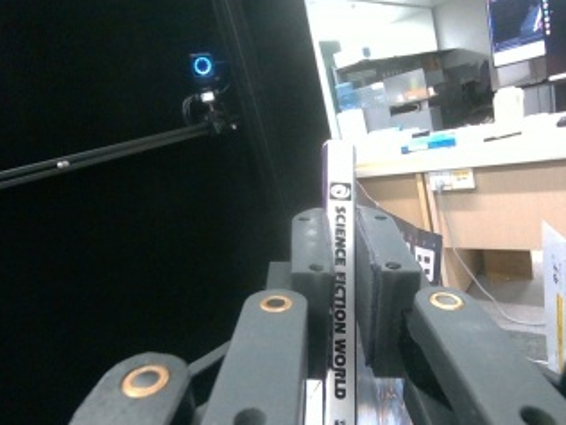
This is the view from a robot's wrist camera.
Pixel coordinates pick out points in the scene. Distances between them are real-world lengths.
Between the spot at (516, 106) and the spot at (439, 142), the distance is 0.3 meters.
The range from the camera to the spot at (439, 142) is 1.6 meters.
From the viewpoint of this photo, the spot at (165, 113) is 1.3 meters away.
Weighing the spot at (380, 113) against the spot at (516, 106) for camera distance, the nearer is the spot at (516, 106).
